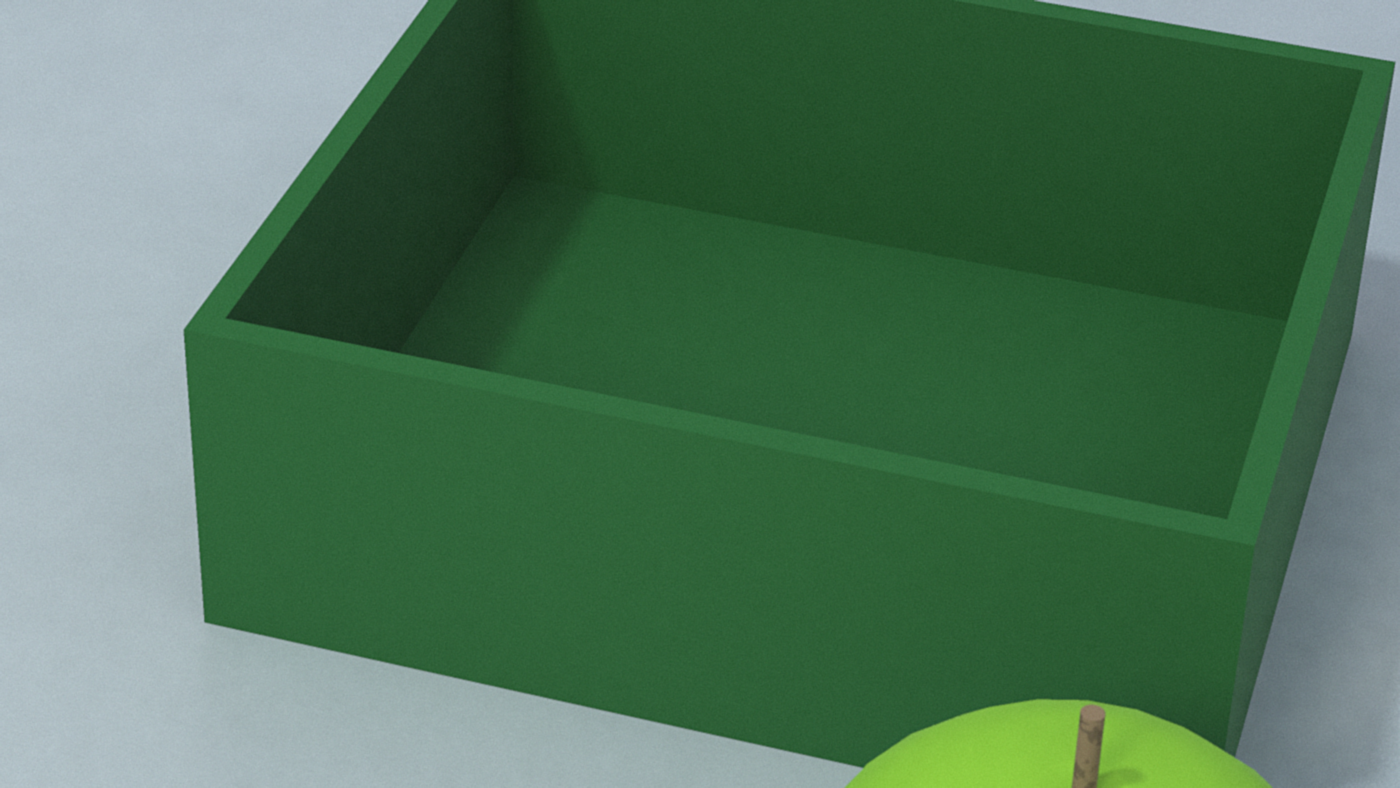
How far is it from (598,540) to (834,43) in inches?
4.36

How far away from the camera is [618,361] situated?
0.514 metres

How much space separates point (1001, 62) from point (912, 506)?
0.112 meters

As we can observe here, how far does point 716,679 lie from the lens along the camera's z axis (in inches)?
17.66

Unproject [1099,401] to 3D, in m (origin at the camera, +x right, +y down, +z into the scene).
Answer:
(0.056, 0.001, 0.509)

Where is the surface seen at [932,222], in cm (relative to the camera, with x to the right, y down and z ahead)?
(3.4, -2.5, 53.5)

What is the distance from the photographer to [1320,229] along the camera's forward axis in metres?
0.467

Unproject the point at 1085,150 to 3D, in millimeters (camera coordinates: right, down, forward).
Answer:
(56, -35, 520)

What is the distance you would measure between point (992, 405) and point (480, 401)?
0.099 m

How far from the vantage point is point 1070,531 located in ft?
1.376

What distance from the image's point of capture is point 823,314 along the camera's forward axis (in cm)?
52.5

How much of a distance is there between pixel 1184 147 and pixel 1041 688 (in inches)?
4.37

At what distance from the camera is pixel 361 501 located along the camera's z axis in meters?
0.449

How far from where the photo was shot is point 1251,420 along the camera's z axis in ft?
1.661

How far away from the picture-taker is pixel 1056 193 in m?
0.526

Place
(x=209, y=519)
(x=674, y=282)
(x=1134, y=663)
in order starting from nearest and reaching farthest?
(x=1134, y=663) < (x=209, y=519) < (x=674, y=282)

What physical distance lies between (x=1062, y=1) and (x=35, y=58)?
170 mm

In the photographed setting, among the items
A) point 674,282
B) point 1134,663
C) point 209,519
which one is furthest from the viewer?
point 674,282

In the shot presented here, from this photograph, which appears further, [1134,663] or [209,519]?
[209,519]

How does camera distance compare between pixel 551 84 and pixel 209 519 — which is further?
pixel 551 84

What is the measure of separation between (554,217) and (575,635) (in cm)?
10.9

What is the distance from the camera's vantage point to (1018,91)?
20.39 inches

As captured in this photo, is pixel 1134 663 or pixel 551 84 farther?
pixel 551 84
